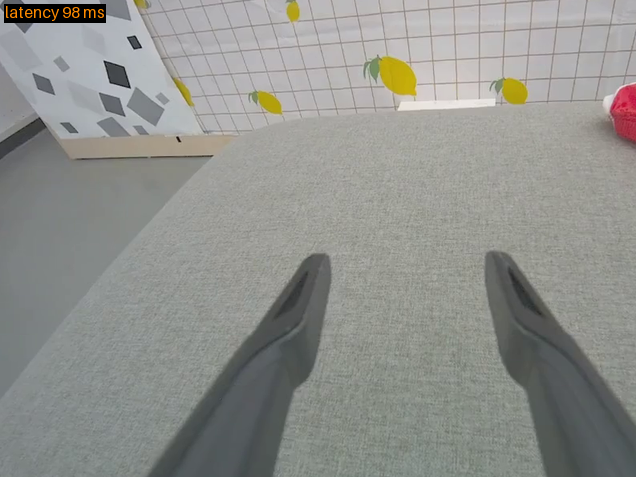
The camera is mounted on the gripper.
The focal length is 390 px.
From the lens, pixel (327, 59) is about 87.6 cm away.
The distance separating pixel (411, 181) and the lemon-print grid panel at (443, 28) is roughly 62.1 cm.
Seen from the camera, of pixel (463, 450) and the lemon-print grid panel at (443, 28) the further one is the lemon-print grid panel at (443, 28).
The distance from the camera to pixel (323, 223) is 28.2 cm.
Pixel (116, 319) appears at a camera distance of 28.3 cm.
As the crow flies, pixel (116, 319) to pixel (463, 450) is 23.3 cm.
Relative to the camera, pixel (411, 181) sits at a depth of 28.6 cm.
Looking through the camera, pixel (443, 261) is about 22.2 cm away.
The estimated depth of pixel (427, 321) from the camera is 19.8 cm.
